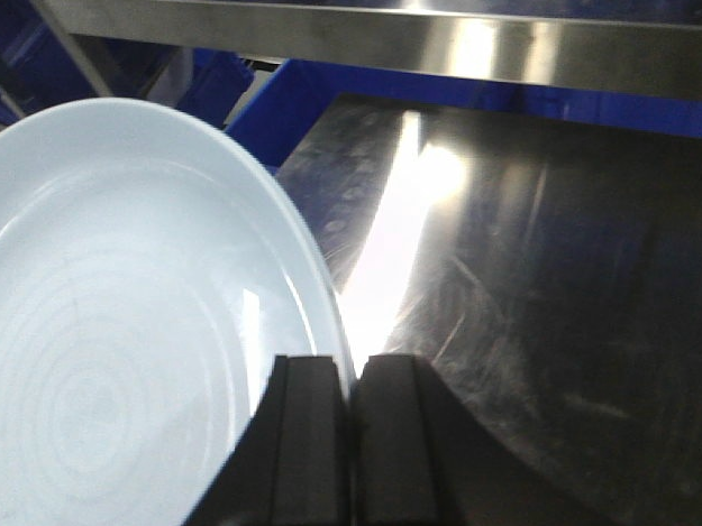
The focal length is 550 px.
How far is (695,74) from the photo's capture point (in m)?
0.361

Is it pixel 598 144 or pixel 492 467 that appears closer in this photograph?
pixel 492 467

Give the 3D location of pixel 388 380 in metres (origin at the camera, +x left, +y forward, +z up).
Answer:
(-0.007, 0.101, -0.021)

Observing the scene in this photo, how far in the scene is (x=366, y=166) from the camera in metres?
0.521

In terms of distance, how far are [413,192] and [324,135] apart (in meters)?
0.136

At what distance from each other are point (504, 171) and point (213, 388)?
1.290ft

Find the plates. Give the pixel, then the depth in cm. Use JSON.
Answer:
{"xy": [125, 329], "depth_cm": 24.4}

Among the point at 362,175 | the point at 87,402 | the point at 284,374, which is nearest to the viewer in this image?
the point at 284,374

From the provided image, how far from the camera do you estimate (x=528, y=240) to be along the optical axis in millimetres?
455

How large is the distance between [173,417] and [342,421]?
14.4 cm

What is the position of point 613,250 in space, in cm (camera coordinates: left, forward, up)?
(-20.0, 42.7, 1.0)

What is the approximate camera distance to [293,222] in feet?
0.450

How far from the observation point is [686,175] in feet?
1.478

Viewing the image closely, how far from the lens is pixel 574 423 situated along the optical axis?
0.361m

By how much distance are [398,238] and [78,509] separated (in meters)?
0.311

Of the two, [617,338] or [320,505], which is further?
[617,338]

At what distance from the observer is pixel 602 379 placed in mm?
372

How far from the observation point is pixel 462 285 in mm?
424
